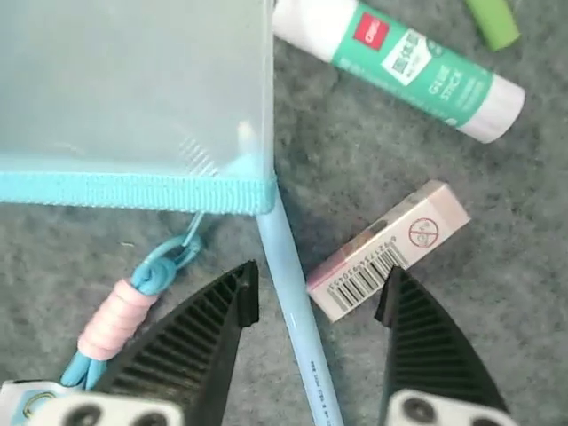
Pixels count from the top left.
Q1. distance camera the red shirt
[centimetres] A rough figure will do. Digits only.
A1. not visible

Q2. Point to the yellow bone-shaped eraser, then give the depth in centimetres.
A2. not found

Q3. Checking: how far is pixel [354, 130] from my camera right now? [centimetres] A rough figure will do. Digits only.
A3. 14

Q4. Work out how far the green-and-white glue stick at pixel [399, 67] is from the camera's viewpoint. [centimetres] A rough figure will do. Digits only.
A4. 13

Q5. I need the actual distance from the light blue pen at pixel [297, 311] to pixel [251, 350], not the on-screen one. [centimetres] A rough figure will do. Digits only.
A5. 3

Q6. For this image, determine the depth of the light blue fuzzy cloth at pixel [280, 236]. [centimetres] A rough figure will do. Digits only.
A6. can't see any light blue fuzzy cloth

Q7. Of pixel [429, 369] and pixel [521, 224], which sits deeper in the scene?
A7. pixel [521, 224]

